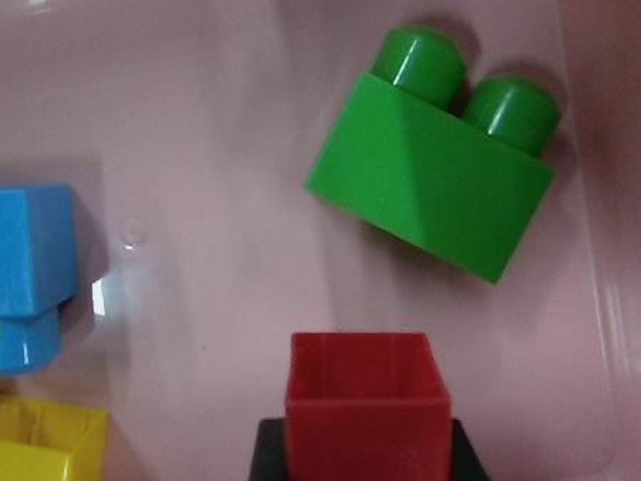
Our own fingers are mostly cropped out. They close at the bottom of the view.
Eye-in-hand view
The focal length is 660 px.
Operator: Tell me how much farther the gripper must advance to line up with the green block at column 439, row 178. [cm]
Robot: Around 3.3 centimetres.
Operator: What's the sideways correction so the jaws line up with the green block at column 439, row 178 in cm?
Robot: Right: 2.4 centimetres.
